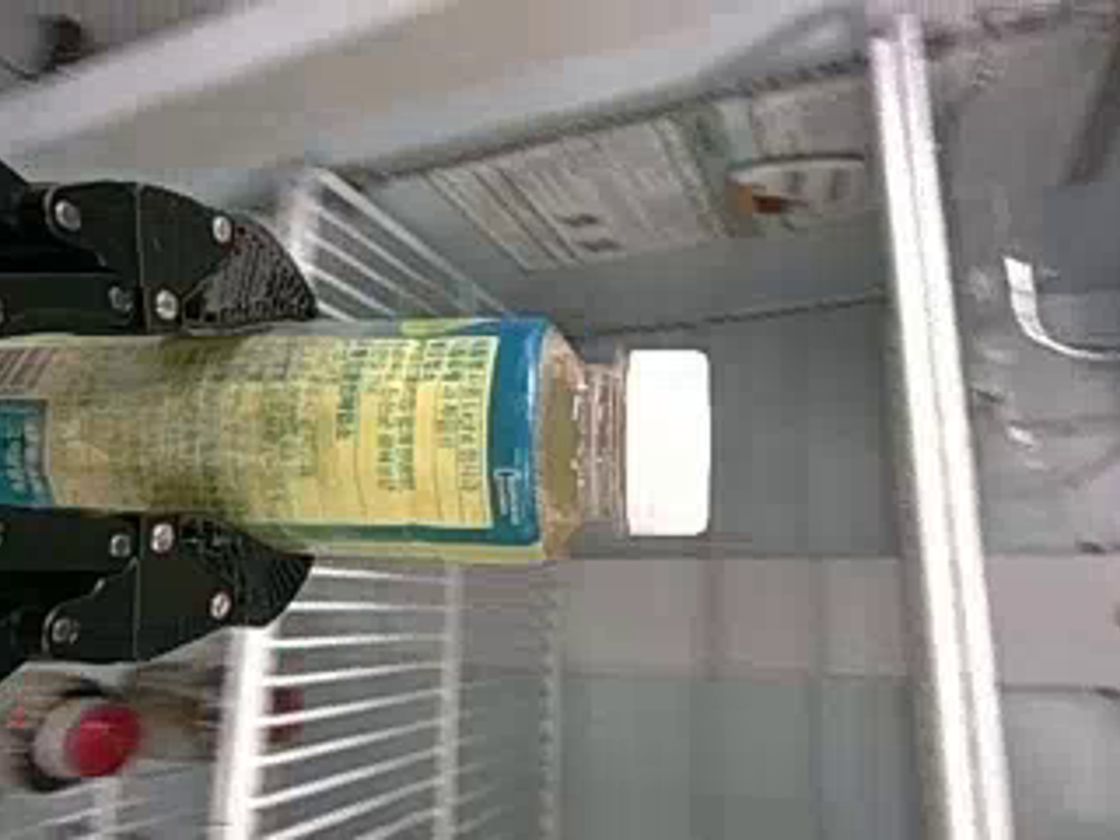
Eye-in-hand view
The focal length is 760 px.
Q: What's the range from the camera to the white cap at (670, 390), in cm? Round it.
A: Around 16 cm.
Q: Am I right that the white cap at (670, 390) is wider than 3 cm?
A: No.
